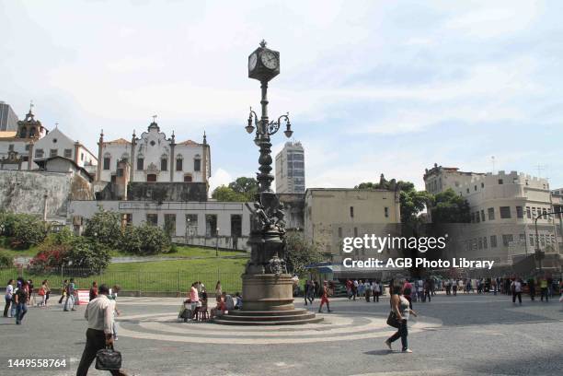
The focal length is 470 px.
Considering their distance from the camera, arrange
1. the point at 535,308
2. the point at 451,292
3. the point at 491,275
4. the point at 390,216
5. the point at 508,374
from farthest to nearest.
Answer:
the point at 390,216 > the point at 491,275 > the point at 451,292 > the point at 535,308 > the point at 508,374

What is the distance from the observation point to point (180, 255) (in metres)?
48.8

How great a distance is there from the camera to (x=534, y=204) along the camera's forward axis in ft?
195

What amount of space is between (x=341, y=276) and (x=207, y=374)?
3114 cm

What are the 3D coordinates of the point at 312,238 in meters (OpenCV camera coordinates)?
(3.74, 6.09, 57.22)

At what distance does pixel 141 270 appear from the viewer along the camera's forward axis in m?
38.5

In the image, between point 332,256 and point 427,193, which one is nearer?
point 332,256

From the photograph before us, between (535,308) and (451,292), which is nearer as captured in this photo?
(535,308)

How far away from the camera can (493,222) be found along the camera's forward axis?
5953 centimetres

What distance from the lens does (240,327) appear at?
48.0ft

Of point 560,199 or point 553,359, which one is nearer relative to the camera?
point 553,359

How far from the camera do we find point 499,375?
25.4ft

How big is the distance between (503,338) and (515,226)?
48.8 metres

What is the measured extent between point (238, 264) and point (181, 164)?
38976 mm

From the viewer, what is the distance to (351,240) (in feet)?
184

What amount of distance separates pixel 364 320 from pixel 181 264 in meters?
27.9

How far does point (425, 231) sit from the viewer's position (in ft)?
158

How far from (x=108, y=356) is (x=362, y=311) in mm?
16248

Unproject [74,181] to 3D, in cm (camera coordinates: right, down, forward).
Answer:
(-2830, -94, 6425)

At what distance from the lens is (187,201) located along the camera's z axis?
205ft

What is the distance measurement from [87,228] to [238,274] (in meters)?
21.9

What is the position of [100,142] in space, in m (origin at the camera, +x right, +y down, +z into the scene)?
(-29.75, -7.49, 77.50)

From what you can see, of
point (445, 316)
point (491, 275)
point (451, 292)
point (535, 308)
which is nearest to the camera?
point (445, 316)
